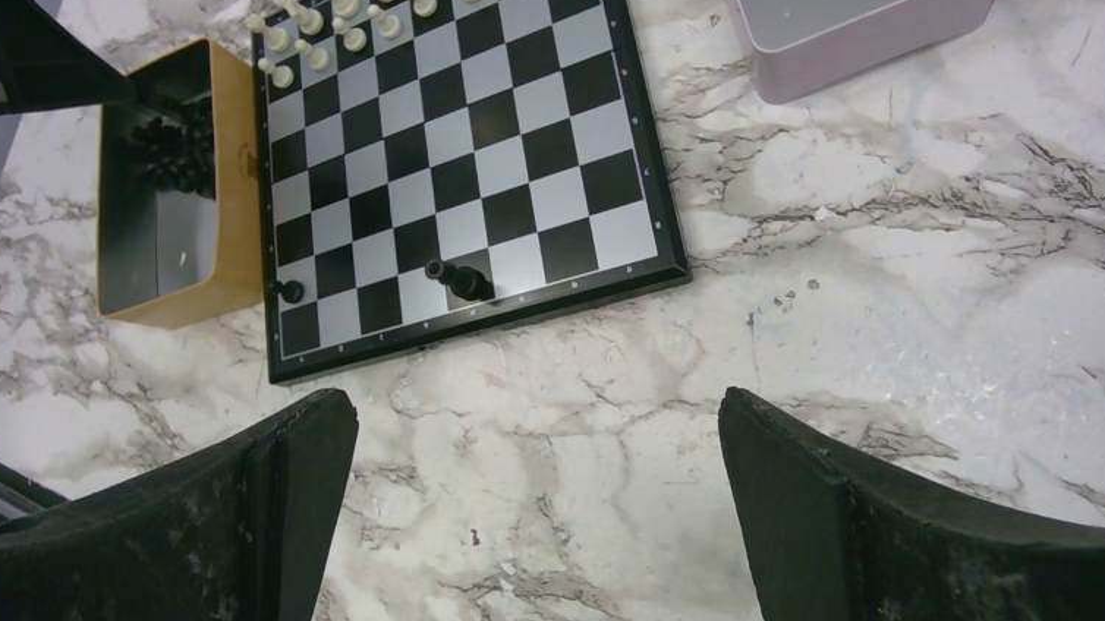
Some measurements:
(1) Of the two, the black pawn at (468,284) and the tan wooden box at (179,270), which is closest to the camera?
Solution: the black pawn
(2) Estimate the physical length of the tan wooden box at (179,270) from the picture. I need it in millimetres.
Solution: 205 millimetres
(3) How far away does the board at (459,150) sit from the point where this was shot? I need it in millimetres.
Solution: 393 millimetres
